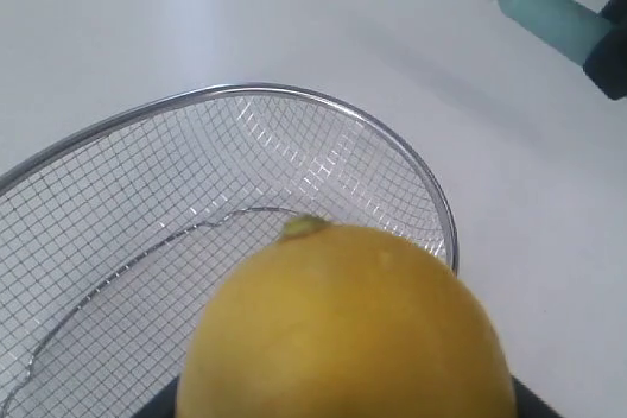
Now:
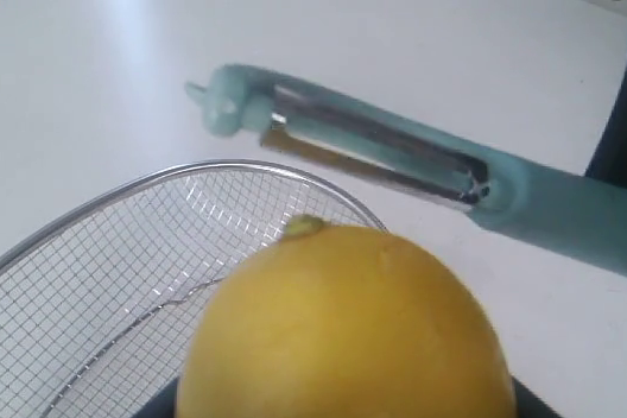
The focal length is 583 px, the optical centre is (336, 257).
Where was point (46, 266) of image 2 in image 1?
[90, 166]
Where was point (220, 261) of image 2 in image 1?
[260, 190]
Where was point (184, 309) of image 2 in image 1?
[219, 232]
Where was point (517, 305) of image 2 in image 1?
[556, 282]
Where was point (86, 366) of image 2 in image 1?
[116, 273]
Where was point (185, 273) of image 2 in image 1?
[224, 197]
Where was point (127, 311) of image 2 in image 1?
[162, 225]
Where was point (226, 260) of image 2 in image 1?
[266, 190]
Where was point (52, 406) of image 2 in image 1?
[79, 307]
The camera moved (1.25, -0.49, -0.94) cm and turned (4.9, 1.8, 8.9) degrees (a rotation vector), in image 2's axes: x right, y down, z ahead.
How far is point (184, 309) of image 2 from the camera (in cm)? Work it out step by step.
In image 1: (219, 232)
Lens distortion: small
Corrected for the turn = (219, 232) rotated by (-4.9, -1.8, -8.9) degrees = (201, 302)
Disparity in x = 201 - 184 = 17 px
Pixels from centre = 201 - 336 = -135 px
Depth = (focal length * move right - pixels from centre * move ahead) / disparity = (583 * 1.25 - (-135) * (-0.94)) / 17 = (728.75 - 126.9) / 17 = 601.85 / 17 = 35.4 cm
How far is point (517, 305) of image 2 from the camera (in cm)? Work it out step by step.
In image 1: (556, 282)
Lens distortion: small
Corrected for the turn = (556, 282) rotated by (-4.9, -1.8, -8.9) degrees = (541, 299)
Disparity in x = 541 - 517 = 24 px
Pixels from centre = 541 - 336 = 205 px
Depth = (focal length * move right - pixels from centre * move ahead) / disparity = (583 * 1.25 - 205 * (-0.94)) / 24 = (728.75 - (-192.7)) / 24 = 921.45 / 24 = 38.4 cm
